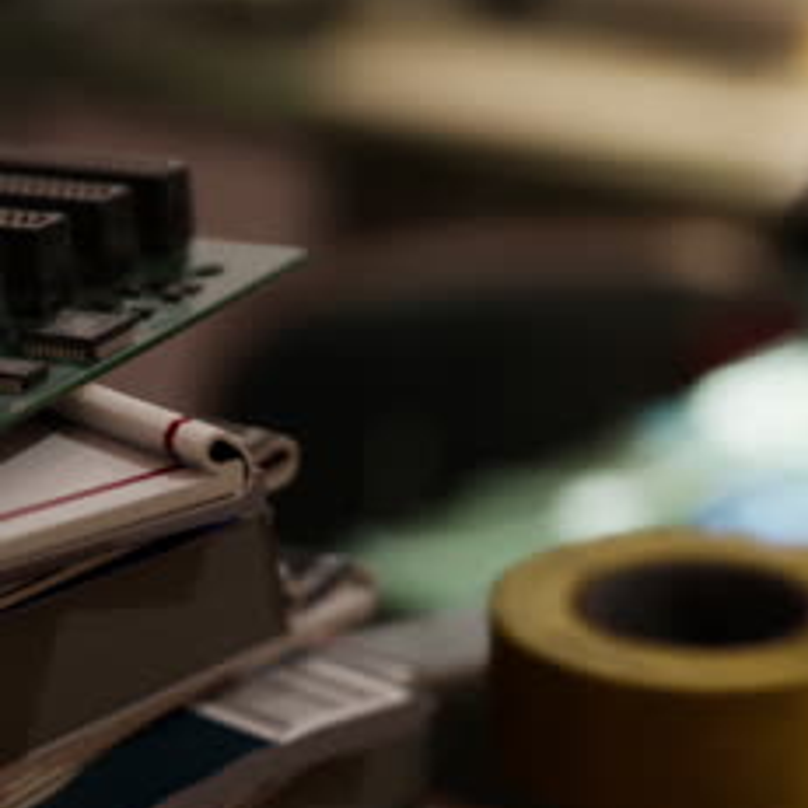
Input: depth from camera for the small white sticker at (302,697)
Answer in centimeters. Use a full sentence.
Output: Seen from the camera, the small white sticker at (302,697) lies at a depth of 84.9 centimeters.
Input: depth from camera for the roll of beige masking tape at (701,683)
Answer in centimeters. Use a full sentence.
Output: Seen from the camera, the roll of beige masking tape at (701,683) lies at a depth of 86.6 centimeters.
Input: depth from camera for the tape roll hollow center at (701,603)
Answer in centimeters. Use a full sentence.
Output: Seen from the camera, the tape roll hollow center at (701,603) lies at a depth of 96.0 centimeters.
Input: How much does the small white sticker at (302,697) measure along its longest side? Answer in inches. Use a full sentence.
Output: The true length of the small white sticker at (302,697), not its pixel size, is 2.2 inches.
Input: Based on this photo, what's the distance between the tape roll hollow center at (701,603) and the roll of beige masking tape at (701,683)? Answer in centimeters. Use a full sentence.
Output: The 3D distance between the tape roll hollow center at (701,603) and the roll of beige masking tape at (701,683) comes to 9.8 centimeters.
